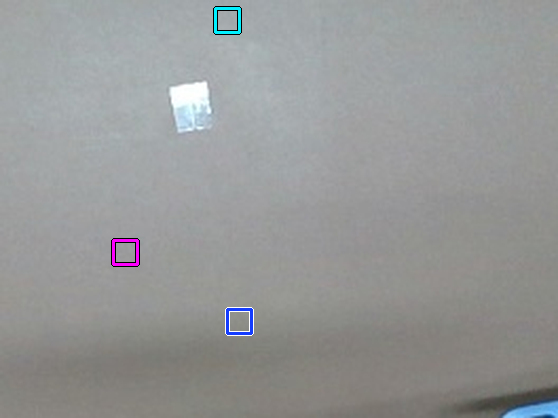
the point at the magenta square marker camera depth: 55 cm
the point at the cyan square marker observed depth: 56 cm
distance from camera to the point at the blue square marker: 56 cm
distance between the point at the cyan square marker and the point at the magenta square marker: 17 cm
